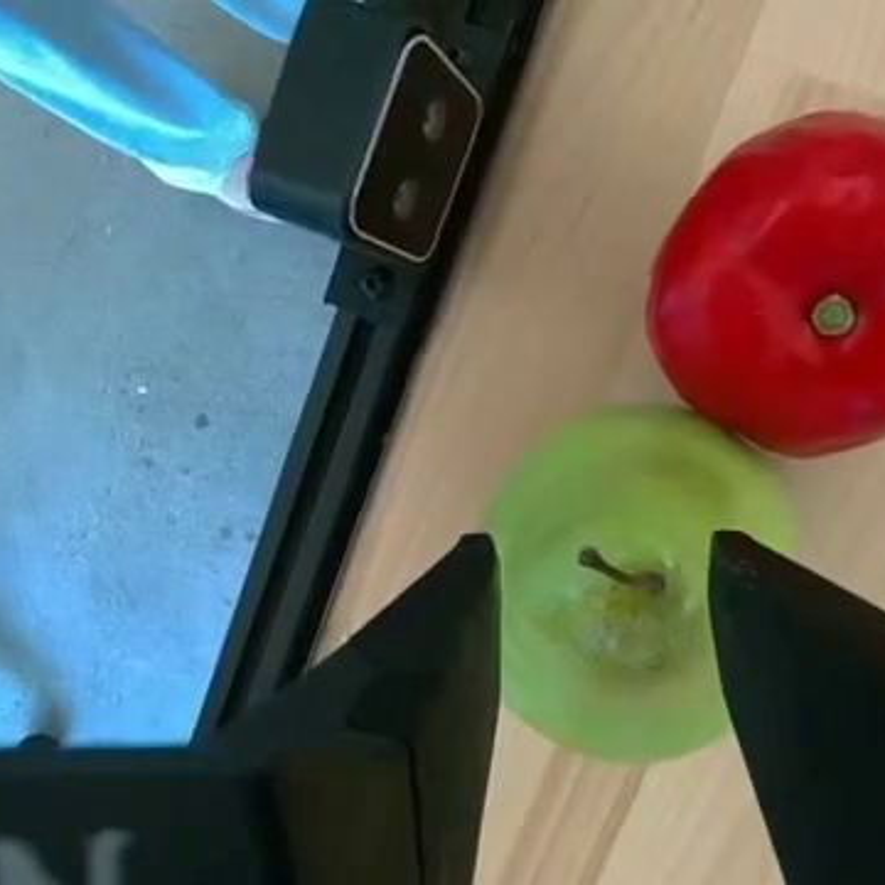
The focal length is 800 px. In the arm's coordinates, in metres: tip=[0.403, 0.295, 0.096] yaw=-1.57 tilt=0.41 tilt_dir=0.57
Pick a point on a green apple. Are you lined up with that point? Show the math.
Green apple: pixel (635, 701)
Where the gripper would land: (612, 559)
Gap right in the picture ≈ 0.003 m
Gap up in the picture ≈ -0.027 m
Picture right, in the arm's axes = (cos(yaw), sin(yaw)) = (cos(-1.57), sin(-1.57)) = (0.001, -1.000)
Picture up, in the arm's axes = (-sin(yaw), cos(yaw)) = (1.000, 0.001)
Move = gap right * picture right + gap up * picture up = 0.003 * (0.001, -1.000) + (-0.027) * (1.000, 0.001) = (-0.027, -0.003) m
New position = tip + move = (0.403, 0.295) + (-0.027, -0.003) = (0.376, 0.292) m
Length of the move = sqrt((-0.027)^2 + (-0.003)^2) = 0.027 m
Lined up (within 0.02 m)? 0.027 >= 0.02, so no
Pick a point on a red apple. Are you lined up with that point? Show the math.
Red apple: pixel (834, 281)
Where the gripper would land: (612, 559)
Gap right in the picture ≈ 0.035 m
Gap up in the picture ≈ 0.047 m
Picture right, in the arm's axes = (cos(yaw), sin(yaw)) = (cos(-1.57), sin(-1.57)) = (0.001, -1.000)
Picture up, in the arm's axes = (-sin(yaw), cos(yaw)) = (1.000, 0.001)
Move = gap right * picture right + gap up * picture up = 0.035 * (0.001, -1.000) + 0.047 * (1.000, 0.001) = (0.047, -0.035) m
New position = tip + move = (0.403, 0.295) + (0.047, -0.035) = (0.450, 0.260) m
Length of the move = sqrt(0.047^2 + (-0.035)^2) = 0.059 m
Lined up (within 0.02 m)? 0.059 >= 0.02, so no
